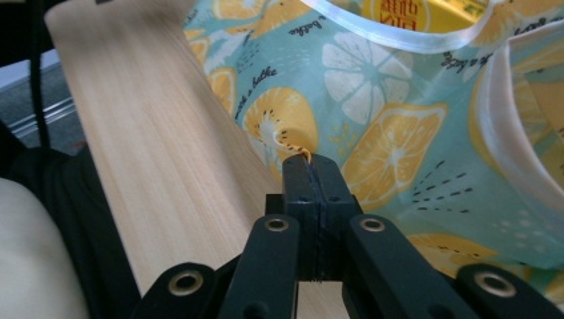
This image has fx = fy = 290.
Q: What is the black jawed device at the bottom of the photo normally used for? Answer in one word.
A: Gripping
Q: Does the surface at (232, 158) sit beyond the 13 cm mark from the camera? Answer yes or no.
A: Yes.
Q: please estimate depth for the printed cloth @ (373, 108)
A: Depth: 14.6 cm.
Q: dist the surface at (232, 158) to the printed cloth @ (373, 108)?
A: Approximately 11.5 cm.
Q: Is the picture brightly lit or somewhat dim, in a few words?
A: Somewhat dim, with soft lighting
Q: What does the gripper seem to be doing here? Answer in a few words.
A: Handling the citrus-patterned material
